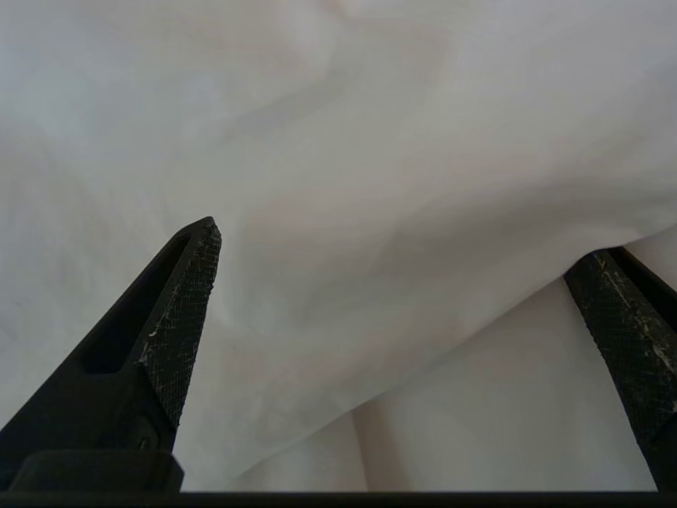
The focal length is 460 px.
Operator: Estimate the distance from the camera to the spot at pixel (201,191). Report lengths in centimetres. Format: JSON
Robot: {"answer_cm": 14.4}
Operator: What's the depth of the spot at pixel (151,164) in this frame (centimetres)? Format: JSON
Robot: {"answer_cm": 14.7}
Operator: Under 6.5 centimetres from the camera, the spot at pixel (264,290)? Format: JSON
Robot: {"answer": false}
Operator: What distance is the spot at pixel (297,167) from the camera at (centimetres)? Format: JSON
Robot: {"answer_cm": 13.3}
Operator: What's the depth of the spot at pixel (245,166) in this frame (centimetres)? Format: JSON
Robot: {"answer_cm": 13.9}
